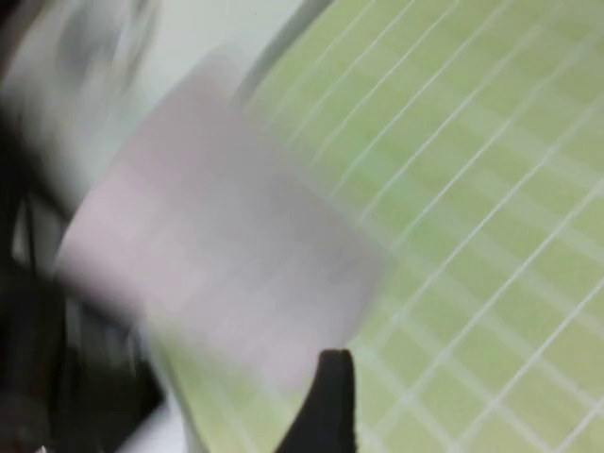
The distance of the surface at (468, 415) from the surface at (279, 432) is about 164 millimeters.
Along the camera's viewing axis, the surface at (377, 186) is 544 millimeters out.
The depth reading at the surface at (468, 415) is 406 millimeters.
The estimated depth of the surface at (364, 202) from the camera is 544 millimeters.
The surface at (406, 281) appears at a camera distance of 482 millimeters.
